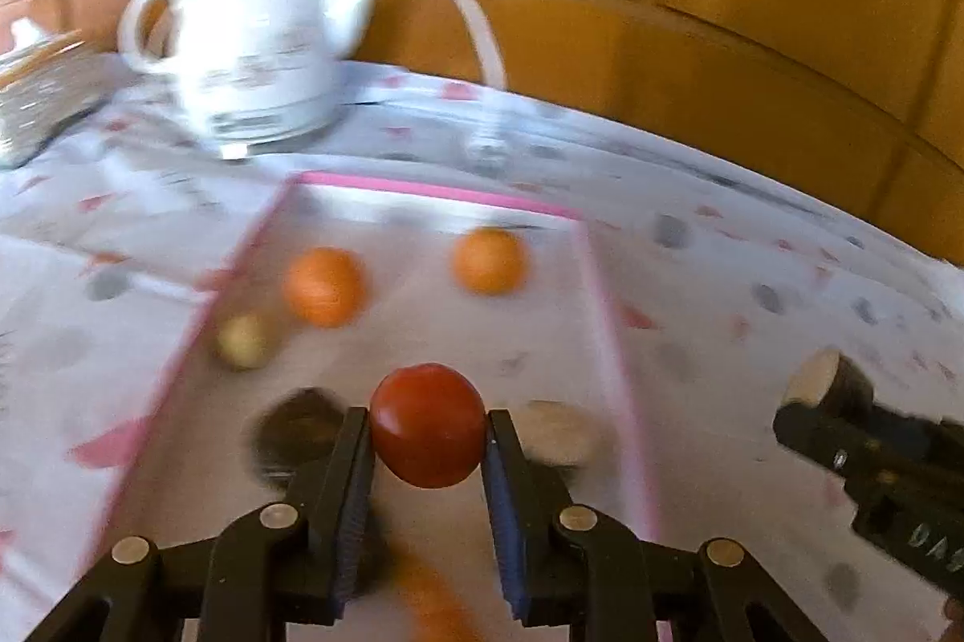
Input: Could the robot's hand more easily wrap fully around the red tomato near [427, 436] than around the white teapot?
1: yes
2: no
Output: 1: yes
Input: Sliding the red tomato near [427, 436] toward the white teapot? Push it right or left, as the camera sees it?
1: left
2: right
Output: 1: left
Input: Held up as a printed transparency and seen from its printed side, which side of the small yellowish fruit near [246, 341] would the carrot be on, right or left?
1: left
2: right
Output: 2: right
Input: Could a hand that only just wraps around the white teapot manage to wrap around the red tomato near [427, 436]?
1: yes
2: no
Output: 1: yes
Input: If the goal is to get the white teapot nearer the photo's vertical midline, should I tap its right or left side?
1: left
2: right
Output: 1: left
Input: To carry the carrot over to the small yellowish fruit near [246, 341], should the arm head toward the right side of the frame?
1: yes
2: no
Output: 2: no
